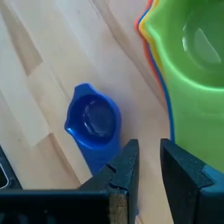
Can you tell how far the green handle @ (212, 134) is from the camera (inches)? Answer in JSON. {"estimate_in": 4.1}
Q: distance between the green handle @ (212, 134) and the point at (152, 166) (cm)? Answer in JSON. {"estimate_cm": 9.1}
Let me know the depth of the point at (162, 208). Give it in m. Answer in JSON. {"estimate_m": 0.185}
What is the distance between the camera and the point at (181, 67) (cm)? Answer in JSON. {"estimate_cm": 10.9}
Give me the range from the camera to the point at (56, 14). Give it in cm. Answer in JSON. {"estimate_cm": 21.5}
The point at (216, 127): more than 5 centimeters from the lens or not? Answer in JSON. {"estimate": true}
